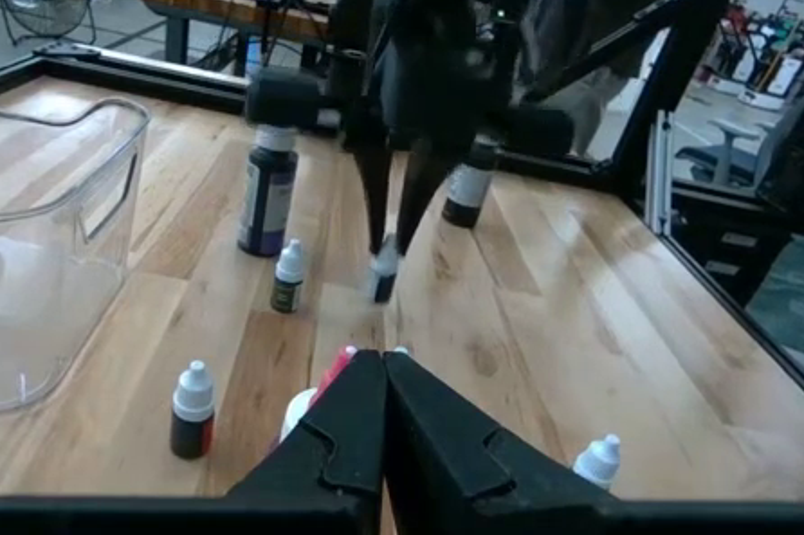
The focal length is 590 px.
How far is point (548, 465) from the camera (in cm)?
6.4
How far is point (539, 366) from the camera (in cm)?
38.1
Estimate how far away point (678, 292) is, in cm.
52.2
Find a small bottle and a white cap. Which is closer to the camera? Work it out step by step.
Small bottle: pixel (273, 159), depth ≈ 39.6 cm
White cap: pixel (193, 400), depth ≈ 25.0 cm
Depths: 25.0 < 39.6
Answer: white cap
